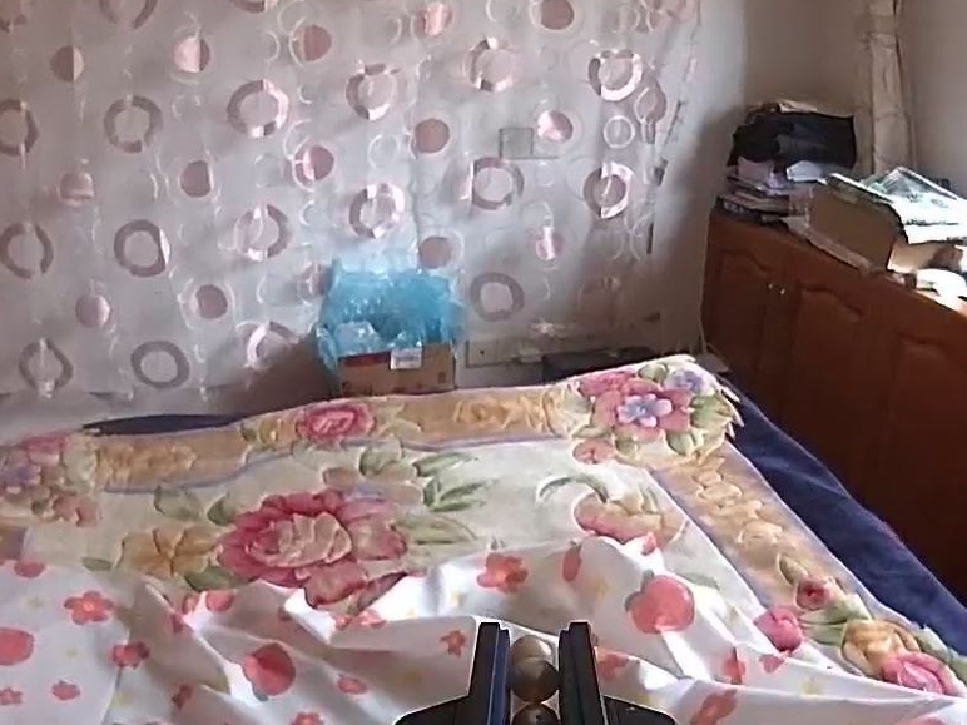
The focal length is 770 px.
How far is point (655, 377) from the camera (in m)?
1.470
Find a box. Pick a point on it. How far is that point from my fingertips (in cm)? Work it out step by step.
Where the fingertips would meet: at (533, 655), depth ≈ 13.1 cm
Box: at (427, 368), depth ≈ 187.9 cm
Ahead = object depth − fingertip depth = 187.9 − 13.1 = 174.8 cm
Right of the fingertips ≈ -26.3 cm
Down from the fingertips ≈ -24.7 cm
Distance = √(ahead² + right² + down²) = √(174.8² + (-26.3)² + (-24.7)²) = 178.5 cm
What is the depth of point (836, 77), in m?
1.999
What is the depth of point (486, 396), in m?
1.415
